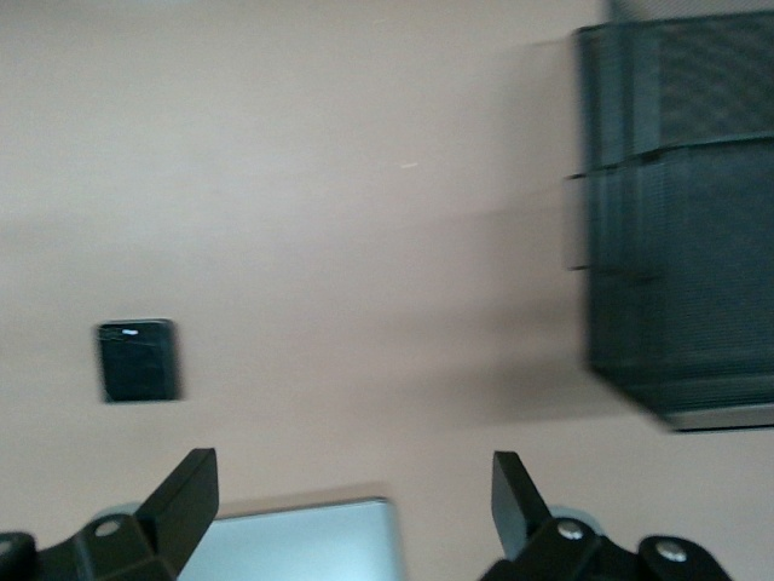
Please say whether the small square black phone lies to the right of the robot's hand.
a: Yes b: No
b
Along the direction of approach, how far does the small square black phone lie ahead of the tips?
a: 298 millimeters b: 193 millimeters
a
